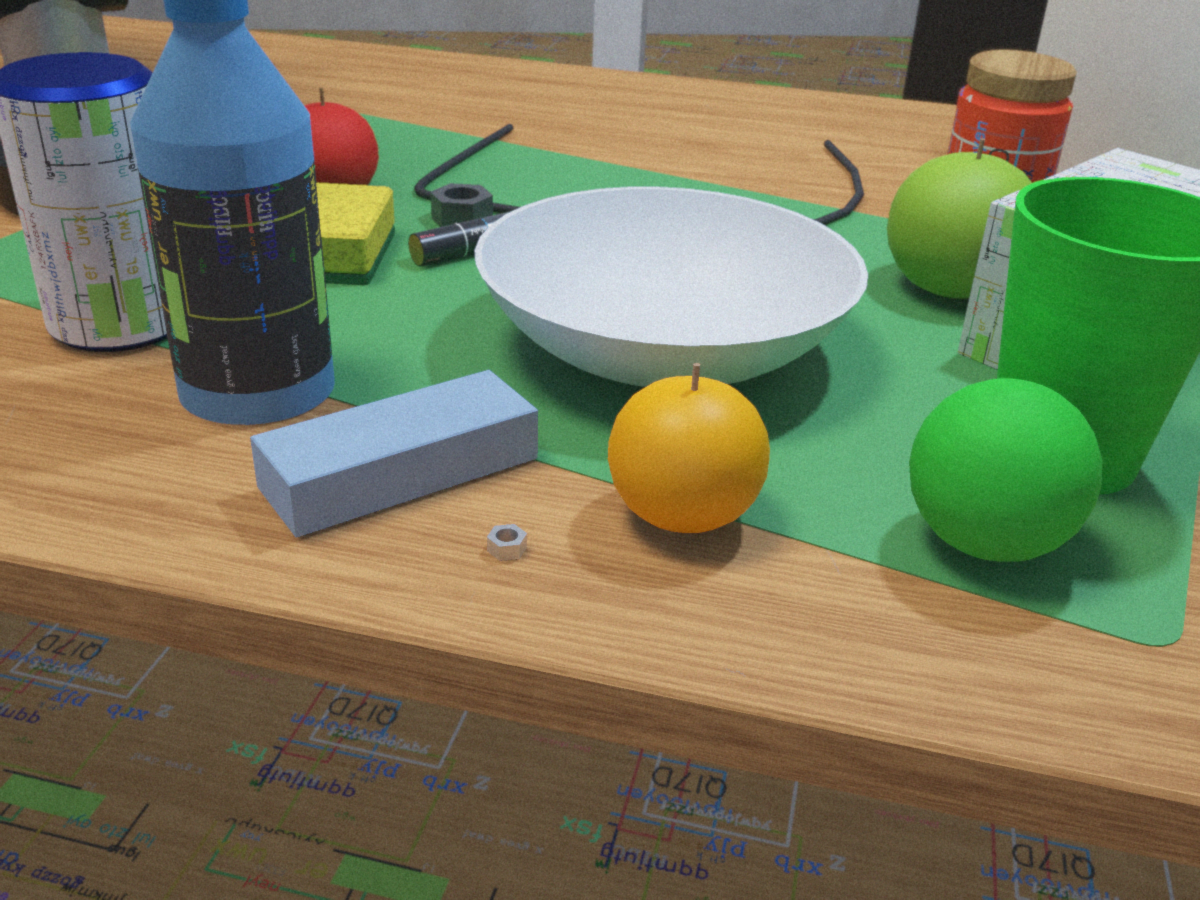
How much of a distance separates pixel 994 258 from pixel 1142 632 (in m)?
0.21

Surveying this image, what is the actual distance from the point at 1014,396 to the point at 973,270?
0.679ft

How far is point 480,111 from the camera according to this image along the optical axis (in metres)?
0.89

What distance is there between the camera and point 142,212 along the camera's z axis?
52.6 cm

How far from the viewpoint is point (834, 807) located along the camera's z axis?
44.42 inches

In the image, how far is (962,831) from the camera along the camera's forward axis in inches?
43.70

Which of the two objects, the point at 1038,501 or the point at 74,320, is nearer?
the point at 1038,501

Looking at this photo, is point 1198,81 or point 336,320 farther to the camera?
point 1198,81

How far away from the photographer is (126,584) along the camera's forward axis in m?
0.41

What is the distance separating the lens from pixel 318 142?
68.4cm

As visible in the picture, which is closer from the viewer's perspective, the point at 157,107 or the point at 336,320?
the point at 157,107

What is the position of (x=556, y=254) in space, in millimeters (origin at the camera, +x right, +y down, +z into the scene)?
(-22, -100, 607)

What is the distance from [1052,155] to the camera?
0.67 m

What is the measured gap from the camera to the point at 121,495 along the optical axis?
1.501ft

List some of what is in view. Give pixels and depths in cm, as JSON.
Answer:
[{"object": "nut", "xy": [460, 203], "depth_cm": 68.3}, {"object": "ball", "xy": [1005, 470], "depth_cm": 40.1}]

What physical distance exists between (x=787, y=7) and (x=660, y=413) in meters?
3.61

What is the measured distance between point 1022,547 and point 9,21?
0.58 m

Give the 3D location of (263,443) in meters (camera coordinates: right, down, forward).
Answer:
(-0.127, -0.002, 0.447)
